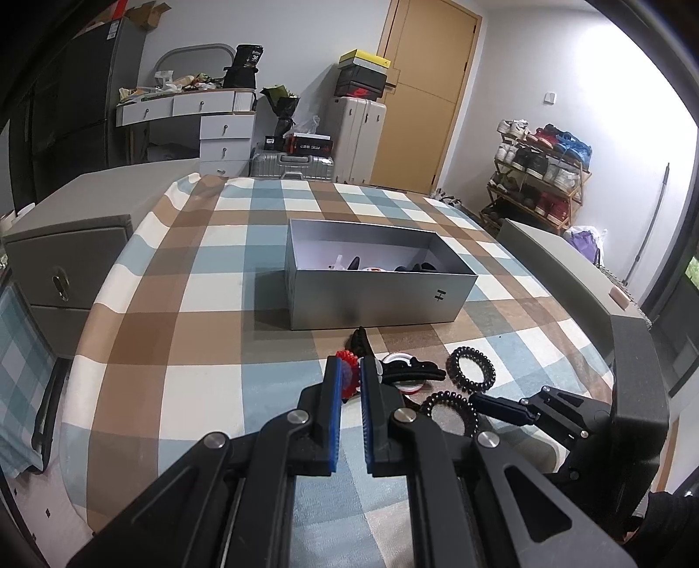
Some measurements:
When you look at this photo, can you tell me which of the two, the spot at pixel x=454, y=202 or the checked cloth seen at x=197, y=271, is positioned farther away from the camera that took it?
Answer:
the spot at pixel x=454, y=202
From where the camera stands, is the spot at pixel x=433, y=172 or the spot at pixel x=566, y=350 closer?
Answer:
the spot at pixel x=566, y=350
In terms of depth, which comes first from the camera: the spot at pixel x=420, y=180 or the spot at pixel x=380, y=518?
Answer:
the spot at pixel x=380, y=518
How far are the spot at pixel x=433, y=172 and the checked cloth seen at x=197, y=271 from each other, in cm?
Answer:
259.4 cm
